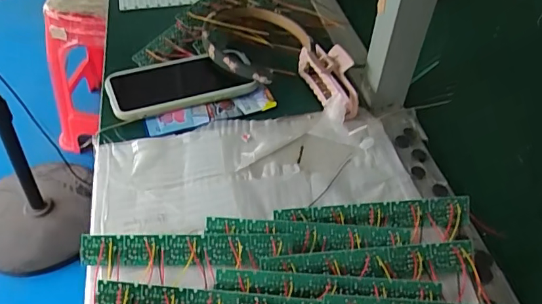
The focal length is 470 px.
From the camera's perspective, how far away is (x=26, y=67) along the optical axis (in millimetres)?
1262

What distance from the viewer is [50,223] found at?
3.860 feet

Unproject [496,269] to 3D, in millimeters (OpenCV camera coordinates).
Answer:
(190, 99, 395)

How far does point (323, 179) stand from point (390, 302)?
0.14 m

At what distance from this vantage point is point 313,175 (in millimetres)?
460

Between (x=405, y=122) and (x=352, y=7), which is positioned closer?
(x=405, y=122)

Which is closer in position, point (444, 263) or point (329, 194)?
point (444, 263)

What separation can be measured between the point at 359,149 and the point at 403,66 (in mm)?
106

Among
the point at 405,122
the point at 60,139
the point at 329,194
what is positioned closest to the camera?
the point at 329,194

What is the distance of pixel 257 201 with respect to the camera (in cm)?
44.3

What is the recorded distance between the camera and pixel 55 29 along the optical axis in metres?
1.16

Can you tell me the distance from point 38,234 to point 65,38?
0.49 m

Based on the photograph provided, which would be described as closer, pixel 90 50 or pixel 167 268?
pixel 167 268

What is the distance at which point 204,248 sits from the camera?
0.39 meters

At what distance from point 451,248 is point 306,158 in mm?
163

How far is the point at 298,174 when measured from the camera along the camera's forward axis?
0.46 metres

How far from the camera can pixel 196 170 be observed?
0.46 meters

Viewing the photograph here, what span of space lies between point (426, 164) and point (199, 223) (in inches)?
9.25

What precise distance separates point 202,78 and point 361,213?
264 mm

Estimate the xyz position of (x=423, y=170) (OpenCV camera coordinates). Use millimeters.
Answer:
(154, 18, 472)

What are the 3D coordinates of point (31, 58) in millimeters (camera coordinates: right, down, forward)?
(-636, -249, 1243)

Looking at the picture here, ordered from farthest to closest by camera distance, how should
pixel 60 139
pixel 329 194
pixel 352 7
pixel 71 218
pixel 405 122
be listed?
pixel 60 139, pixel 71 218, pixel 352 7, pixel 405 122, pixel 329 194

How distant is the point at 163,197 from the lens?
1.446ft
